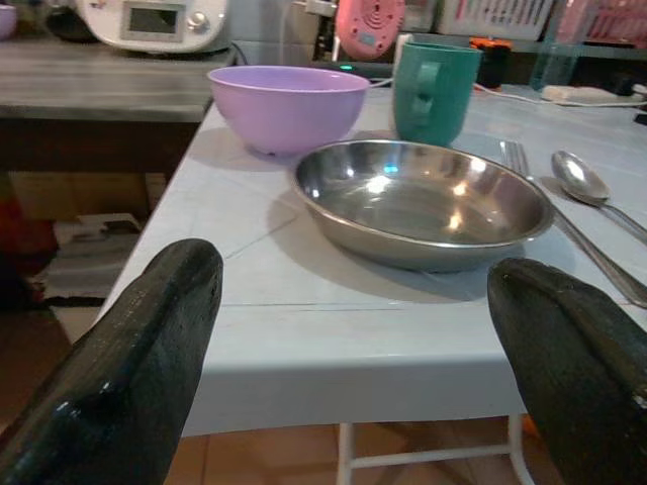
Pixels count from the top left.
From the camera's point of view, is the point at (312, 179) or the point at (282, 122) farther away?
the point at (282, 122)
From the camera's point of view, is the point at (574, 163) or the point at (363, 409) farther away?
the point at (574, 163)
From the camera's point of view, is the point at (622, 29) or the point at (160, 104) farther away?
the point at (622, 29)
